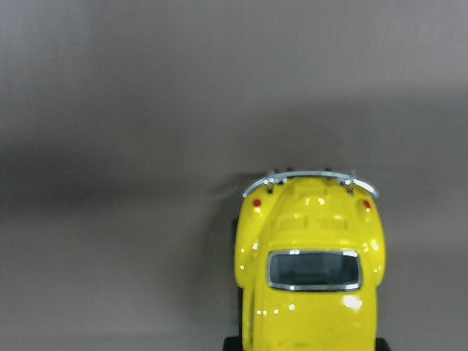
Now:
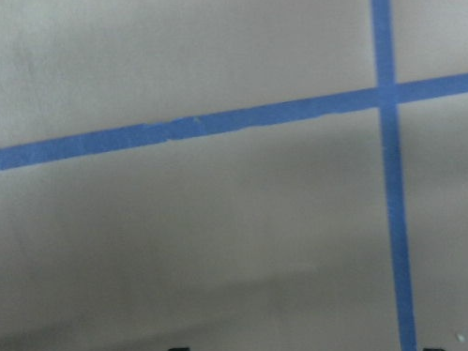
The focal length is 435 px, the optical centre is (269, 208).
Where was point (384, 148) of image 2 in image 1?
out of view
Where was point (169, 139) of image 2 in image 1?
out of view
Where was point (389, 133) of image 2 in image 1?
out of view
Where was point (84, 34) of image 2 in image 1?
out of view
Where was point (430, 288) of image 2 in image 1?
out of view
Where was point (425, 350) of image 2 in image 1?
on the gripper
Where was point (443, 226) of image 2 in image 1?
out of view
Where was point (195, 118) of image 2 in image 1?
out of view
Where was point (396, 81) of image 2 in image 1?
out of view
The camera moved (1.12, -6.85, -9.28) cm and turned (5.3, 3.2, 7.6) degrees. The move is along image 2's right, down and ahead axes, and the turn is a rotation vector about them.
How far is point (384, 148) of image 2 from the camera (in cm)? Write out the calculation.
Match in image 1: out of view, so can't triangulate
Depth by eye: about 22.1 cm
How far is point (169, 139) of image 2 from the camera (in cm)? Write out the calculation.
Match in image 1: out of view, so can't triangulate
Depth by eye: about 20.8 cm
